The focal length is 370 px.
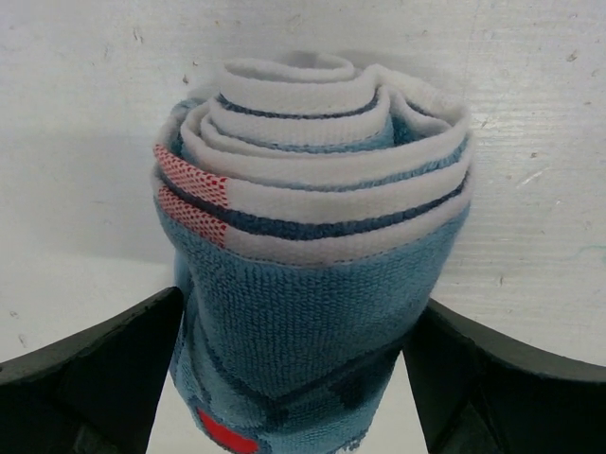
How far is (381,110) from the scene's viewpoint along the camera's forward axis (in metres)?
0.094

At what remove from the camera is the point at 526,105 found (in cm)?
11.6

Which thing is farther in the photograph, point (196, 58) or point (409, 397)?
point (409, 397)

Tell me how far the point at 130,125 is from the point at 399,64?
9.3 centimetres

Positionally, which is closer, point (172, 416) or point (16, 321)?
point (16, 321)

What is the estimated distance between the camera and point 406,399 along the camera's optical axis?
0.683 ft

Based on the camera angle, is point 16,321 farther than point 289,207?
Yes

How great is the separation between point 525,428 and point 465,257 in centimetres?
9.5

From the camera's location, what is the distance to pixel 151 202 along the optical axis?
147 millimetres

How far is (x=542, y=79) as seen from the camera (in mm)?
112

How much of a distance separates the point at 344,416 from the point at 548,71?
0.123 m

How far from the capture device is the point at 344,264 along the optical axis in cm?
8.5

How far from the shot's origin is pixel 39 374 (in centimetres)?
6.9

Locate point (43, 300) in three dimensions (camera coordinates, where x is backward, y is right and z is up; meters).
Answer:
(-0.184, -0.134, -0.035)

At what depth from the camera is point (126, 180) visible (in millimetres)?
142

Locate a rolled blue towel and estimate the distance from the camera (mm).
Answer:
[312,236], 83 mm

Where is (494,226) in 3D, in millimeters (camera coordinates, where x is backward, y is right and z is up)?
(-141, 71, 1)
